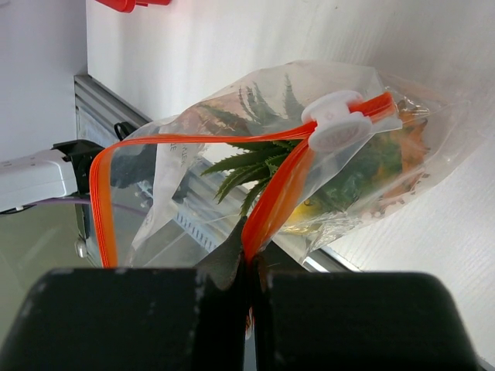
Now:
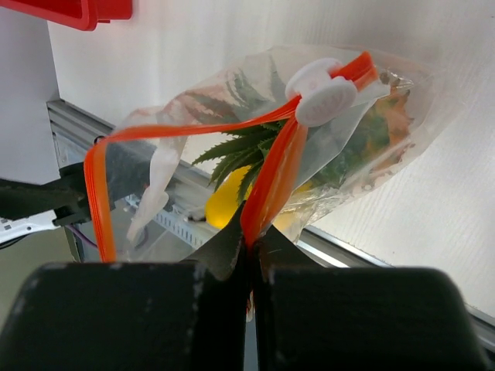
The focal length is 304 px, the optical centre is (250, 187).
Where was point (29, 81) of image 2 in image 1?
[59, 53]
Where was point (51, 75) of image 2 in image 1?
[82, 49]
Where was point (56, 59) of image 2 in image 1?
[89, 34]
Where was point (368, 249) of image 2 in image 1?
hidden
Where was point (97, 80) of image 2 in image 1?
[126, 62]
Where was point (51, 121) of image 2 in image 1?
[76, 95]
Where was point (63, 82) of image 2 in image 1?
[92, 58]
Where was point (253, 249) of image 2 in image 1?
on the gripper
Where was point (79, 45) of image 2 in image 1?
[113, 25]
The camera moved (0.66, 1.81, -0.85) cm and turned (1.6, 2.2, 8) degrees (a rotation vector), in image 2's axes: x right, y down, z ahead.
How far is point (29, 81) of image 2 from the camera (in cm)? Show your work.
In image 1: (59, 53)
Lens distortion: small
With the camera's turn undone = (59, 53) rotated by (-1.6, -2.2, -8) degrees = (28, 89)
Disparity in y = 89 − 81 = 8 px, too small to triangulate
Estimated depth ≈ 63.5 cm
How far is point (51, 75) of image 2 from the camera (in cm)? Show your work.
In image 1: (82, 49)
Lens distortion: small
With the camera's turn undone = (82, 49) rotated by (-1.6, -2.2, -8) degrees = (51, 82)
Disparity in y = 82 − 75 = 7 px, too small to triangulate
Estimated depth ≈ 66.1 cm
